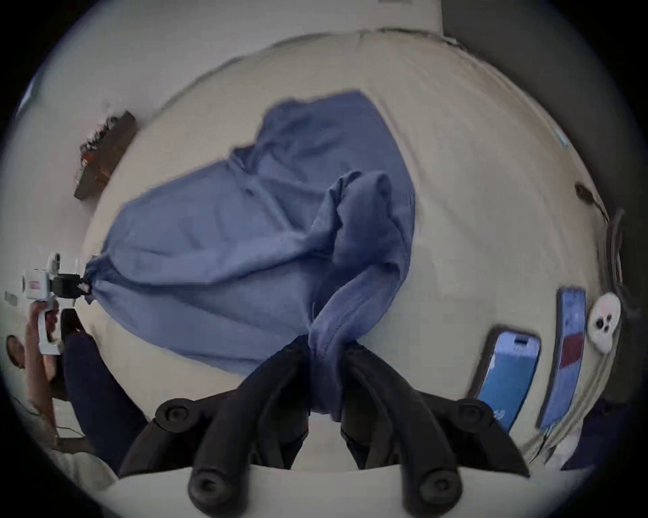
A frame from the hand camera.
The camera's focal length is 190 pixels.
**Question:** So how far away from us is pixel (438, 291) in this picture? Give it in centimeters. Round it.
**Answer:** 14 cm

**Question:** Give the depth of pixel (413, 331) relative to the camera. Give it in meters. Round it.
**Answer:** 0.14 m

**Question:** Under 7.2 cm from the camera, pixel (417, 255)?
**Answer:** no

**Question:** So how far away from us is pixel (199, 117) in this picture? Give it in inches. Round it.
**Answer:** 14 in

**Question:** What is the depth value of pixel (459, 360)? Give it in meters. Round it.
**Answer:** 0.12 m

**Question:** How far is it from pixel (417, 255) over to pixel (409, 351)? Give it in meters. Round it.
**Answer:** 0.08 m

